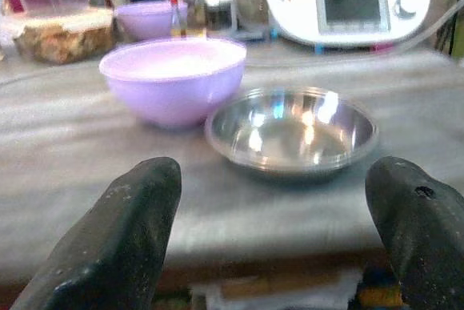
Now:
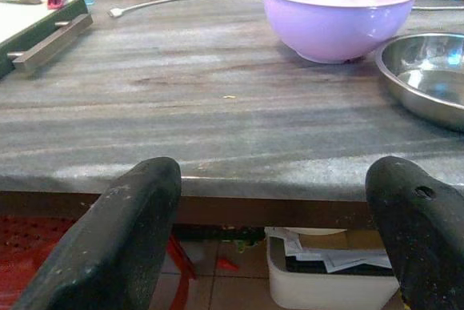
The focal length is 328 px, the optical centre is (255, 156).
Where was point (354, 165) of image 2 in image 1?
hidden
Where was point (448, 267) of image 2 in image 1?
on the gripper
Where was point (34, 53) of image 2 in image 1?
out of view
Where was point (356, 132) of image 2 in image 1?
hidden
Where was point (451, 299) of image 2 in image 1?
on the gripper
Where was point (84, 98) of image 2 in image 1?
out of view
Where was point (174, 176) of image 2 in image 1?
on the gripper
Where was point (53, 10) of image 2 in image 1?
out of view
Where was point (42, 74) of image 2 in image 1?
out of view
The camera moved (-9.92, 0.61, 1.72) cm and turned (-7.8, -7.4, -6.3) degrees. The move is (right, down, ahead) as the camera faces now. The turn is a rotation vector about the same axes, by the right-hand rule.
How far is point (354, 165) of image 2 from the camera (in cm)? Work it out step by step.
In image 1: hidden, so can't triangulate
Depth by eye ≈ 19.9 cm
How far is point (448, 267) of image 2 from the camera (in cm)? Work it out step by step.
In image 1: it moves with the camera, so can't triangulate
Depth by eye ≈ 6.3 cm
